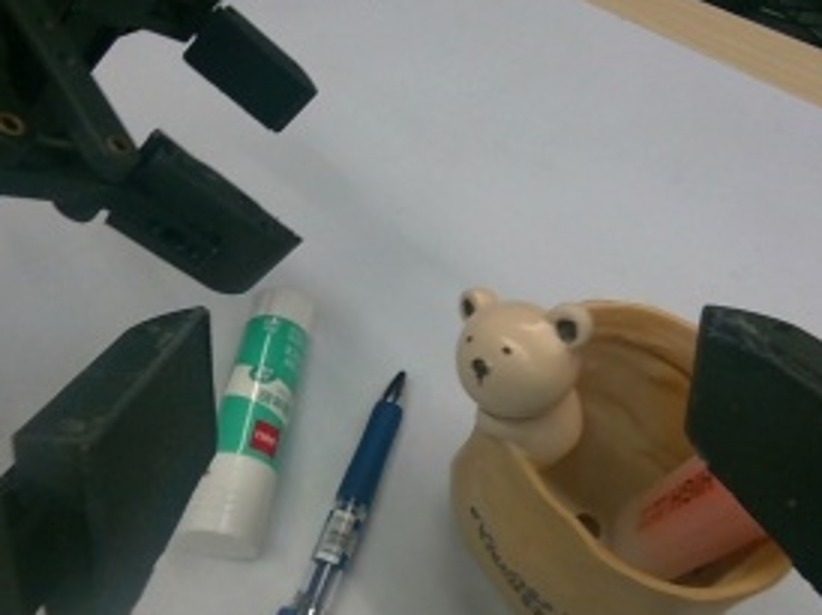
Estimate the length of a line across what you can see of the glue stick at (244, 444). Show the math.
Actual span ≈ 9.7 cm
Edge pixels: (216, 557), (283, 289)
Span in the image = √((283 − 216)² + (557 − 289)²) = 276 px
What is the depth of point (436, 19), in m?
0.43
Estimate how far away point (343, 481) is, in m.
0.22
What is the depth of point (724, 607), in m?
0.13
